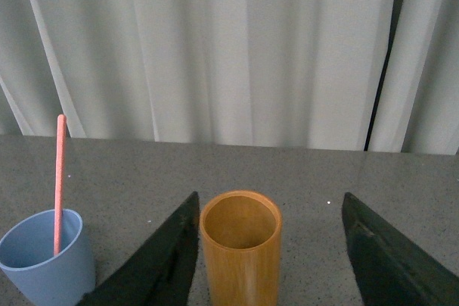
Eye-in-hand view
Would lining up on the pinkish-orange chopstick mean heading right? -> no
How distant is the blue cup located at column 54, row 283 from the gripper fingertips (m)? -> 0.307
how much further does the gripper need to advance to be level with the pinkish-orange chopstick
(Unit: m) -> 0.217
